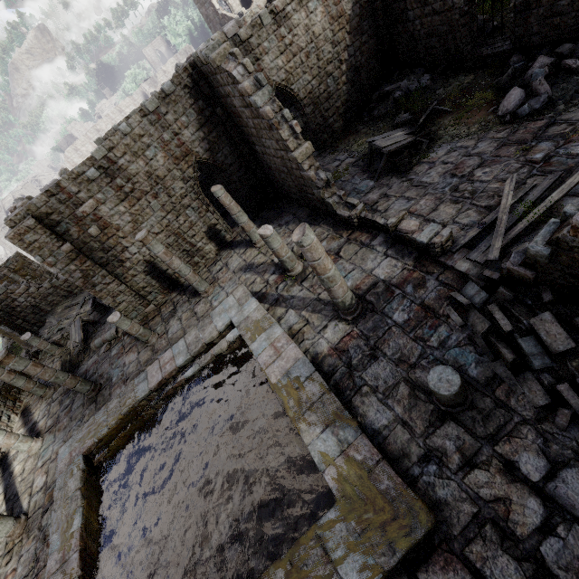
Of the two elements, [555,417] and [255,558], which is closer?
[555,417]

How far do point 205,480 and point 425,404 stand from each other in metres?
6.35

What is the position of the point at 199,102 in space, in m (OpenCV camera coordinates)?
(-3.99, -8.29, 12.84)

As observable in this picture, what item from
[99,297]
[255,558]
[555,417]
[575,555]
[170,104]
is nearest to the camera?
[575,555]

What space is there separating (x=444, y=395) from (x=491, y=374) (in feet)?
4.63

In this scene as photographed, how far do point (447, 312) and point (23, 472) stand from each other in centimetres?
1797

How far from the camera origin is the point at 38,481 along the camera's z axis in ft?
38.0

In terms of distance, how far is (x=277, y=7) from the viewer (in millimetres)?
12586

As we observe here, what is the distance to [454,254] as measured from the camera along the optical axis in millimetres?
7988

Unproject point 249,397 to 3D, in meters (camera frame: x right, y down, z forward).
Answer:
(-1.28, 3.43, 9.17)

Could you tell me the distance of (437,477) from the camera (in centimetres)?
550

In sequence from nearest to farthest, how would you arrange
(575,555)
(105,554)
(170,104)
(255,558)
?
1. (575,555)
2. (255,558)
3. (105,554)
4. (170,104)

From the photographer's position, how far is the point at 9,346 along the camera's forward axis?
3189 cm

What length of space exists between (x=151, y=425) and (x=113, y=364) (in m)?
5.29

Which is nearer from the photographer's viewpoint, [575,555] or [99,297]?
[575,555]

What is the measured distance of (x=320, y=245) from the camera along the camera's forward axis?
696 centimetres

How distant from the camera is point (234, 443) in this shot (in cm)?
842

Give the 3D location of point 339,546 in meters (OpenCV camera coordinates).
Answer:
(0.92, 4.70, 5.29)

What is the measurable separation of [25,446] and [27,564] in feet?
16.4

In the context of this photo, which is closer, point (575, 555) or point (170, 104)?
point (575, 555)

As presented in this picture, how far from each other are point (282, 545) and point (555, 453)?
5.59 meters

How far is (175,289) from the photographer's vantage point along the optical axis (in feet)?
52.3

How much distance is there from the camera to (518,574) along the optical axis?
4.34m
